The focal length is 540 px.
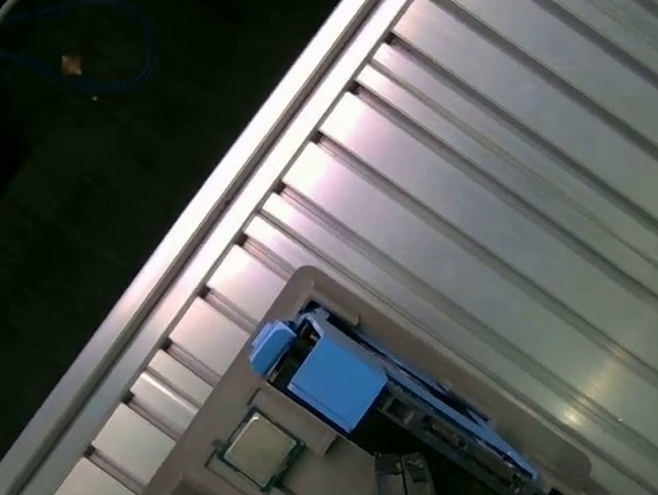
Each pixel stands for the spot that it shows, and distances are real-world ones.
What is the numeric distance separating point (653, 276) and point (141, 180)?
3.542ft

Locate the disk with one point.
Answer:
(339, 379)

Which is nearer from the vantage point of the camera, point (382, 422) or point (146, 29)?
point (382, 422)

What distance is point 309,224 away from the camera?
33.9 centimetres

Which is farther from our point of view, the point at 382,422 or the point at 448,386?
the point at 448,386

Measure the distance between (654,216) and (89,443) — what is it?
380mm

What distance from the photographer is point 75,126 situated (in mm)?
1218

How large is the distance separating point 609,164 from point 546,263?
7.6 centimetres

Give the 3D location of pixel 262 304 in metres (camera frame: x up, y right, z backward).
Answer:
(-0.035, -0.041, -0.337)

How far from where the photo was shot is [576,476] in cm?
31.3

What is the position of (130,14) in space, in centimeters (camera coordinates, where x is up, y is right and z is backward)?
(51.9, -44.2, -122.9)

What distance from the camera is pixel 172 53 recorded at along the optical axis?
1.217 metres

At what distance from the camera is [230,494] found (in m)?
0.317

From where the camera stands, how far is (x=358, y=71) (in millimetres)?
347

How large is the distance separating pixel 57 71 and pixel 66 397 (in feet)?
3.612

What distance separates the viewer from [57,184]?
1209 mm

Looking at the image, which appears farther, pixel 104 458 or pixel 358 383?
pixel 104 458

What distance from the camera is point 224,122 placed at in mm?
1197
